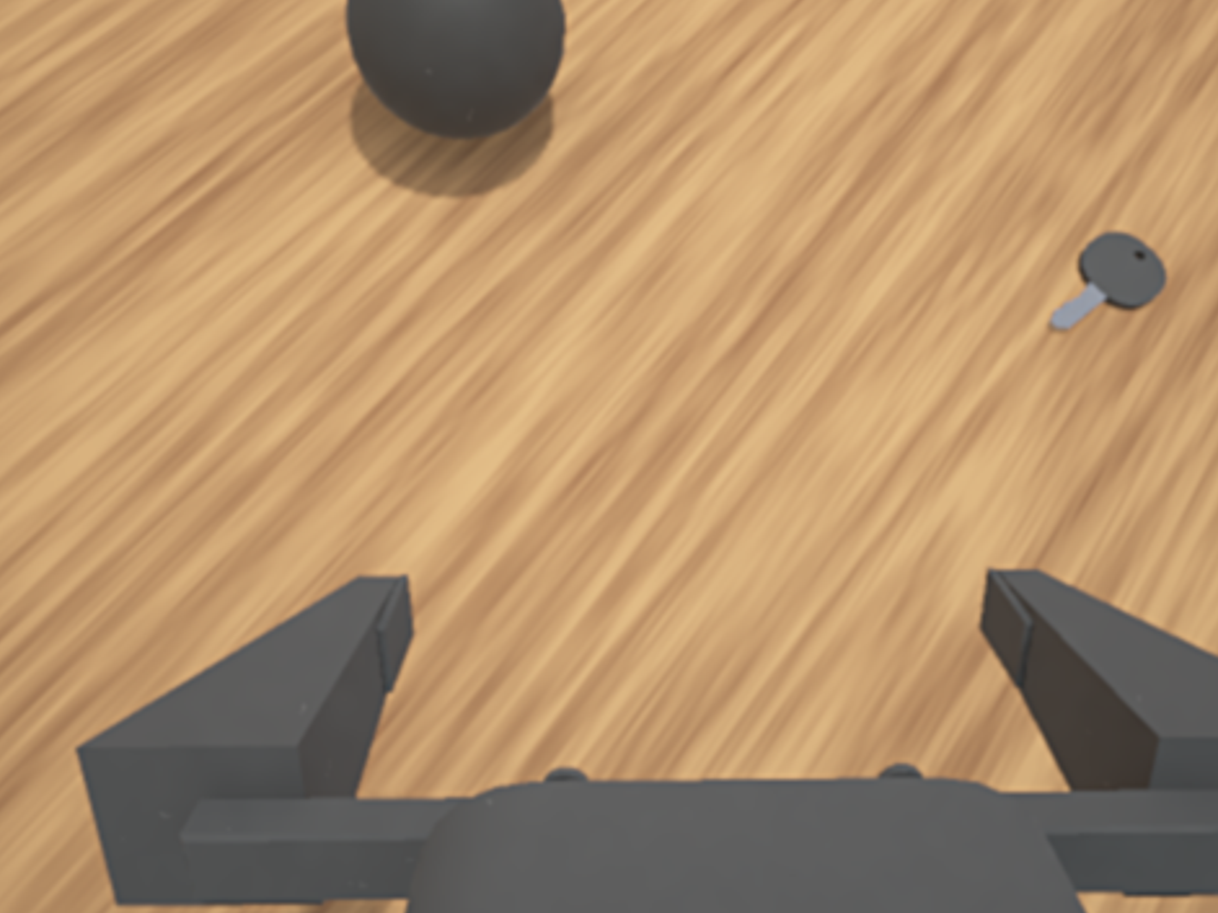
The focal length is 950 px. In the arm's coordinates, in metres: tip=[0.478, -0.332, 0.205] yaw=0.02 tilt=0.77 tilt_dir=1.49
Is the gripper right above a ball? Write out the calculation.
Ball: at (456, 21)
Spot straight below the gripper: (632, 695)
Gap right in the image ≈ -0.053 m
Gap up in the image ≈ 0.172 m
Image right, in the arm's axes = (cos(yaw), sin(yaw)) = (cos(0.02), sin(0.02)) = (1.000, 0.020)
Image up, in the arm's axes = (-sin(yaw), cos(yaw)) = (-0.020, 1.000)
Move = gap right × image right + gap up × image up = -0.053 × (1.000, 0.020) + 0.172 × (-0.020, 1.000) = (-0.056, 0.171) m
Target = tip + move = (0.478, -0.332) + (-0.056, 0.171) = (0.422, -0.161) m
Distance to move = √((-0.056)² + 0.171²) = 0.180 m
Lined up (within 0.02 m)? 0.180 ≥ 0.02, so no
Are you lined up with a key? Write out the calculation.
Key: at (1113, 278)
Spot straight below the gripper: (632, 695)
Gap right in the image ≈ 0.161 m
Gap up in the image ≈ 0.134 m
Image right, in the arm's axes = (cos(yaw), sin(yaw)) = (cos(0.02), sin(0.02)) = (1.000, 0.020)
Image up, in the arm's axes = (-sin(yaw), cos(yaw)) = (-0.020, 1.000)
Move = gap right × image right + gap up × image up = 0.161 × (1.000, 0.020) + 0.134 × (-0.020, 1.000) = (0.158, 0.137) m
Target = tip + move = (0.478, -0.332) + (0.158, 0.137) = (0.636, -0.195) m
Distance to move = √(0.158² + 0.137²) = 0.209 m
Lined up (within 0.02 m)? 0.209 ≥ 0.02, so no
